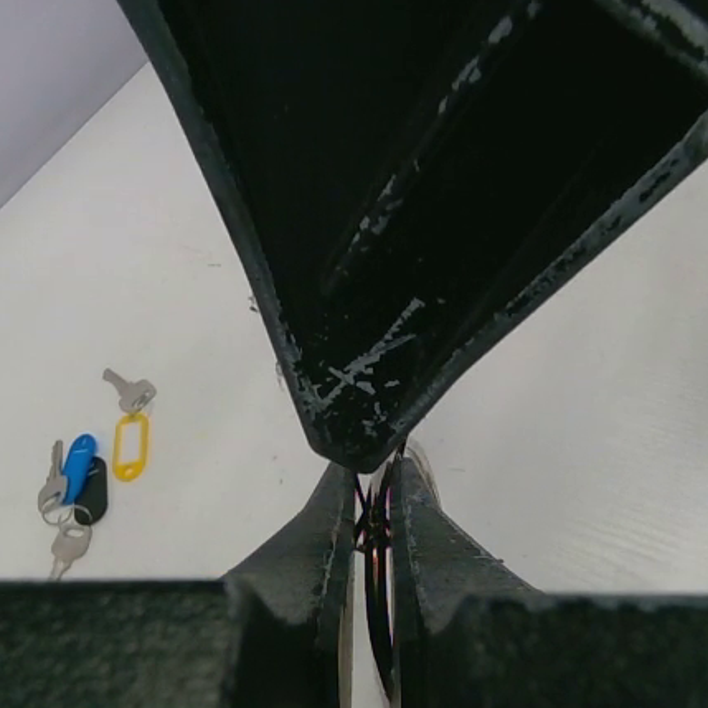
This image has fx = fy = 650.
**Question:** Tell me which way, left or right, the TCP should go for the grey key at pixel [51, 494].
**Answer:** left

**Question:** How far left/right must the TCP travel to sit in line with the silver key at pixel [136, 393] (inches)?
**Answer:** 6.6 inches to the left

**Question:** Along the gripper's forward direction, how far do the fingertips have left to the silver key at pixel [136, 393] (inches)?
**Answer:** 7.7 inches

